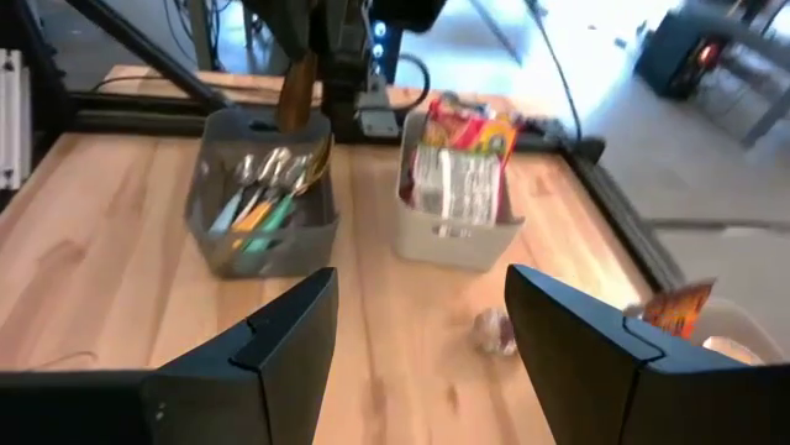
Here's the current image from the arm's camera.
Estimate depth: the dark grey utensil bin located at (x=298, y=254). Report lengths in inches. 15.2
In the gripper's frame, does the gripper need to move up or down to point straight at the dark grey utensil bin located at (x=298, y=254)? down
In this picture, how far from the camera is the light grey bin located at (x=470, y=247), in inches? 16.8
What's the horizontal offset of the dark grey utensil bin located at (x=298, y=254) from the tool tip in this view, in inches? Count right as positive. -4.0
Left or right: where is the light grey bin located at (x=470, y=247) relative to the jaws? right
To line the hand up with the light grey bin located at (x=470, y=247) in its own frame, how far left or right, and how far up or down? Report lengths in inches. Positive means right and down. [2.8, 4.8]
